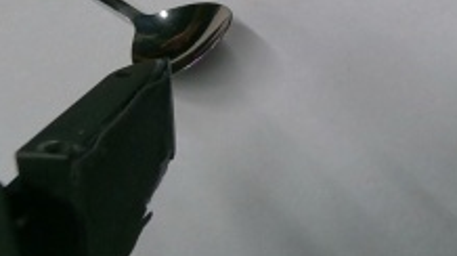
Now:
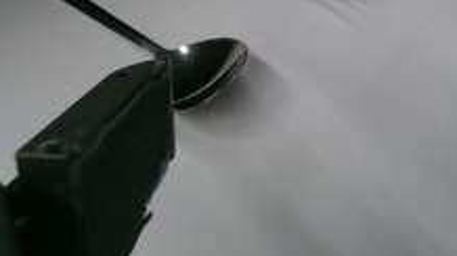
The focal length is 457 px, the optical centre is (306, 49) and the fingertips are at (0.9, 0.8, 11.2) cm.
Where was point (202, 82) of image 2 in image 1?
[182, 48]
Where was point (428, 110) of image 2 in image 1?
[422, 83]
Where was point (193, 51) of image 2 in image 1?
[174, 15]
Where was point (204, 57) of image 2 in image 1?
[185, 22]
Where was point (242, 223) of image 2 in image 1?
[225, 199]
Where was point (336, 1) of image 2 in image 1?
out of view
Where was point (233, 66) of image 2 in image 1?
[216, 31]
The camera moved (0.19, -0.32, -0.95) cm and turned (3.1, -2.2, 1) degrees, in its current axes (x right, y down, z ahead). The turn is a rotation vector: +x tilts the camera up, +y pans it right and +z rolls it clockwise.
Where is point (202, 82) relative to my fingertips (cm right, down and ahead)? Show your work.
Same point in image 1: (182, 48)
Lens distortion: small
Corrected for the turn = (182, 48) rotated by (-3.1, 2.2, -1) degrees = (201, 75)
Disparity in y = 75 - 82 = -7 px, too small to triangulate
Depth ≈ 16.3 cm
Right of the camera = (x - centre x) × depth / focal length = (202 - 306) × 16.3 / 457 = -3.7 cm
Down from the camera = (y - centre y) × depth / focal length = (82 - 49) × 16.3 / 457 = 1.2 cm
Offset = (right, down, depth) - fingertips = (-3.7, 1.2, 16.3) - (0.9, 0.8, 11.2) = (-4.6, 0.4, 5.1) cm
Between the fingers? no
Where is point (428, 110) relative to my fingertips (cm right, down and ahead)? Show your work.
Same point in image 1: (422, 83)
Lens distortion: small
Corrected for the turn = (422, 83) rotated by (-3.1, 2.2, -1) degrees = (442, 106)
Disparity in x = 442 - 428 = 14 px
Pixels from centre = 442 - 306 = 136 px
Depth = (focal length × move right - pixels from centre × move ahead) / disparity = (457 × 0.19 - 136 × (-0.95)) / 14 = (86.83 - (-129.2)) / 14 = 216.03 / 14 = 15.4 cm
Right of the camera = (x - centre x) × depth / focal length = (428 - 306) × 15.4 / 457 = 4.1 cm
Down from the camera = (y - centre y) × depth / focal length = (110 - 49) × 15.4 / 457 = 2.1 cm
Offset = (right, down, depth) - fingertips = (4.1, 2.1, 15.4) - (0.9, 0.8, 11.2) = (3.2, 1.3, 4.2) cm
Between the fingers? no
